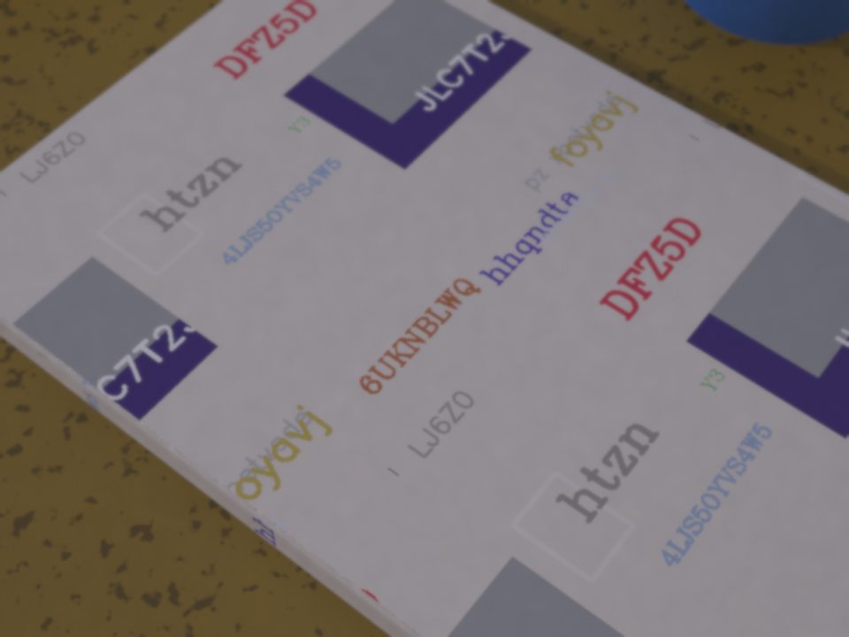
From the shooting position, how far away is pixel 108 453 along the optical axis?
11.29 inches

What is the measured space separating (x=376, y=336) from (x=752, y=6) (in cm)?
14.7

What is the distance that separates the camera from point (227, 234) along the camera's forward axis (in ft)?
1.016

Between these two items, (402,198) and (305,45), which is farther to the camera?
(305,45)

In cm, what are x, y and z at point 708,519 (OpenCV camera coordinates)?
(5.9, 4.2, 26.9)

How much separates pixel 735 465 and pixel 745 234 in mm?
64

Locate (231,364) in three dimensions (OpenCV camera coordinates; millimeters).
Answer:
(-43, 10, 289)

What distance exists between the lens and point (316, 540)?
265 mm

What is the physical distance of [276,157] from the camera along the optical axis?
324 millimetres

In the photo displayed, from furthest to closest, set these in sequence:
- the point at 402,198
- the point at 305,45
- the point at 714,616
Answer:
the point at 305,45 → the point at 402,198 → the point at 714,616

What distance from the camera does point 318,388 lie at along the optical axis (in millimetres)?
286

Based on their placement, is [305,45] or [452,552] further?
[305,45]

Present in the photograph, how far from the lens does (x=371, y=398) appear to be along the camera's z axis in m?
0.285

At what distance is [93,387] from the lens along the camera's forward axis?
0.939ft

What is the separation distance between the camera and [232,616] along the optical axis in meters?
0.266

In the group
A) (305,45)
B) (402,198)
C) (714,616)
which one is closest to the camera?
(714,616)

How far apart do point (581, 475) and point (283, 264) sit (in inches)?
3.40

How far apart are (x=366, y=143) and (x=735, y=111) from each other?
102mm

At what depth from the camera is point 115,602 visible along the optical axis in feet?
0.876

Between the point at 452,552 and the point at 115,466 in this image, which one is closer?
the point at 452,552

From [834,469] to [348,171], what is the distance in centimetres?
13.5

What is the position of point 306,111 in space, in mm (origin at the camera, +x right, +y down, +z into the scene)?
(-30, -53, 333)

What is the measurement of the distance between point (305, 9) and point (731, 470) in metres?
0.172
